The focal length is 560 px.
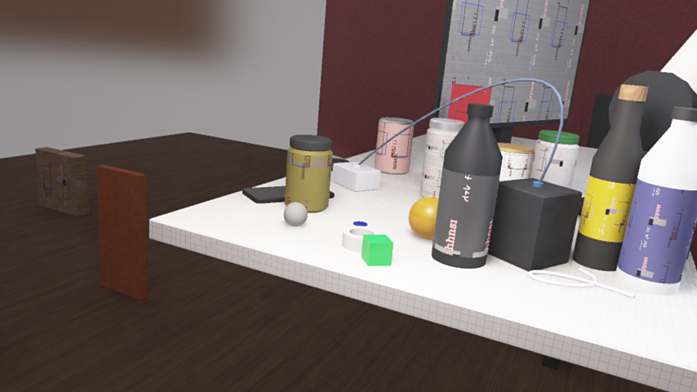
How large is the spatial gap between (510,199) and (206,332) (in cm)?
186.6

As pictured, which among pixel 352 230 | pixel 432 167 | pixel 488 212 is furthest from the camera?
pixel 432 167

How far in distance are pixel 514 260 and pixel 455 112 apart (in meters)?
0.39

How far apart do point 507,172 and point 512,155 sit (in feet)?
0.09

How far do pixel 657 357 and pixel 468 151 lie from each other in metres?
0.28

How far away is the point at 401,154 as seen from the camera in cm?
114.5

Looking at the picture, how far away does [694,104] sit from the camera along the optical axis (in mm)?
696

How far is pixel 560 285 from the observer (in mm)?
649

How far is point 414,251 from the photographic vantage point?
0.72m

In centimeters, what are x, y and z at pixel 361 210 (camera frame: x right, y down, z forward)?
(2.0, 2.3, 88.4)

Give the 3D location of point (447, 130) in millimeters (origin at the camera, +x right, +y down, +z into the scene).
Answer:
(166, -110, 935)

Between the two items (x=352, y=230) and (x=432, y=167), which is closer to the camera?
(x=352, y=230)

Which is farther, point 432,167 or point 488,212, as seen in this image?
point 432,167

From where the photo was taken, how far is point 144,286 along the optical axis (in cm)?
251.2

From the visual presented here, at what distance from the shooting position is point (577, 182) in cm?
124.0

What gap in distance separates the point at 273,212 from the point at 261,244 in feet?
0.45

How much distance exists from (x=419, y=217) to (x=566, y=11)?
35.45 inches

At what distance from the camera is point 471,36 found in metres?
1.12

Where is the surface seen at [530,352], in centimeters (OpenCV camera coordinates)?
(77.2, 66.4, 236.5)

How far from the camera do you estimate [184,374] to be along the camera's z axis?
1999 mm

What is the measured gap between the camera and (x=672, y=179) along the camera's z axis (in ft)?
2.03

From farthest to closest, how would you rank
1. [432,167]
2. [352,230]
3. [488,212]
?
[432,167], [352,230], [488,212]

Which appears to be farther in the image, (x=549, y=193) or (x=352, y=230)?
(x=352, y=230)
